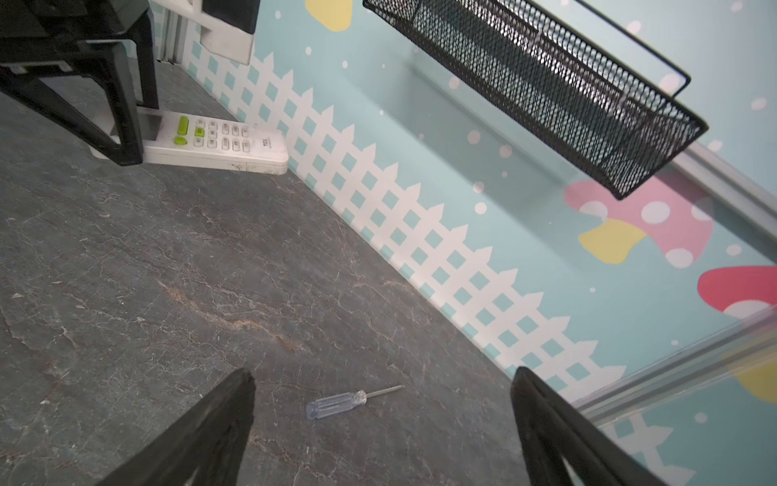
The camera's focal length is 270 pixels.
Operator: Which direction, left or right, do you sweep the remote to get it farther from the gripper, as the camera sees it?
A: left
B: right
Robot: A: left
Operator: To push the remote off the farther of the photo's left and right edges, which side of it do I poke, left or right?
A: left
B: right
Robot: A: left
